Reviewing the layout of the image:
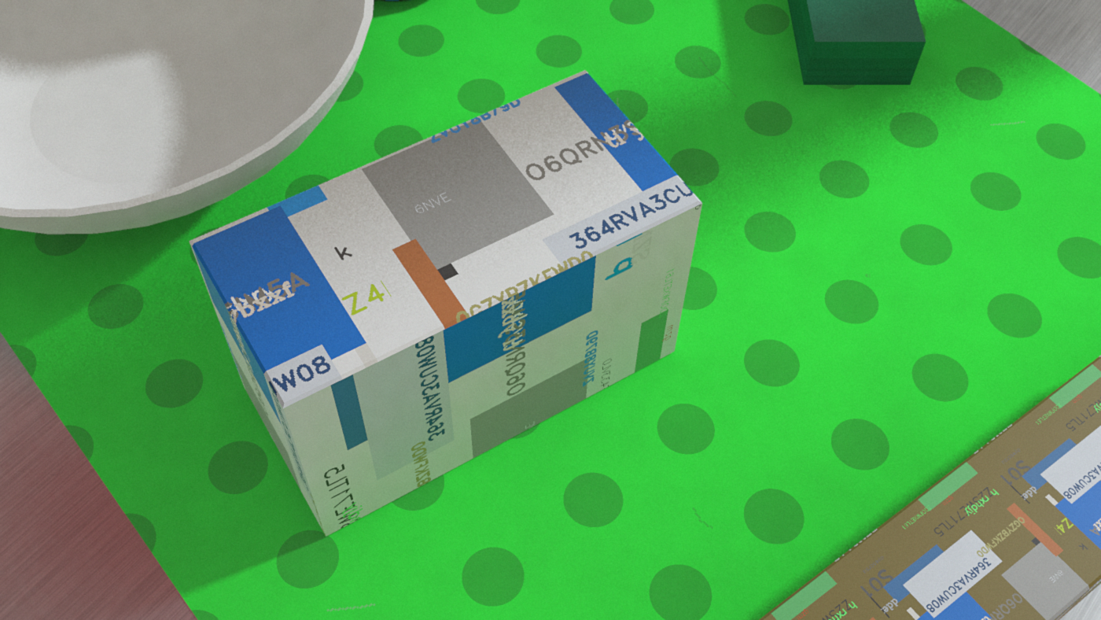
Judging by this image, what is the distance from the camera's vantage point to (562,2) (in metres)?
0.493

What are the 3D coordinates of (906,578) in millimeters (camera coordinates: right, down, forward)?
(93, 70, 315)

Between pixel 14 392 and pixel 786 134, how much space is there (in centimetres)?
28.4

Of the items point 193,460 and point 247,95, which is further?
point 247,95

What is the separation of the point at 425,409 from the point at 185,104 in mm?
187

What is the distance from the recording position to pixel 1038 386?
0.393 meters

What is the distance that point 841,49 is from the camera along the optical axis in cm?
45.3

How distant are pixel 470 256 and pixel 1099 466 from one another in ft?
0.602

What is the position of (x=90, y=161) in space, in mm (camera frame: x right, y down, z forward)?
(-166, -53, 435)

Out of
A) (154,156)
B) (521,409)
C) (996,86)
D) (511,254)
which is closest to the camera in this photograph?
(511,254)

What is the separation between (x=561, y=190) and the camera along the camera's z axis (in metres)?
0.335

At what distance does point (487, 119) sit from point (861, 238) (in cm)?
15.2

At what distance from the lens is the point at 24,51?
1.515 ft

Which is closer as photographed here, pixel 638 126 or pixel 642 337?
pixel 642 337

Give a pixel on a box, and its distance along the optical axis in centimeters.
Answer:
(453,293), 31.5 centimeters

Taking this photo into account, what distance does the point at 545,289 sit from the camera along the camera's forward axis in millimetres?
322

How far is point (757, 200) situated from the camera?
1.428 feet

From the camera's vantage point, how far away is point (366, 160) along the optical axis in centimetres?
44.3
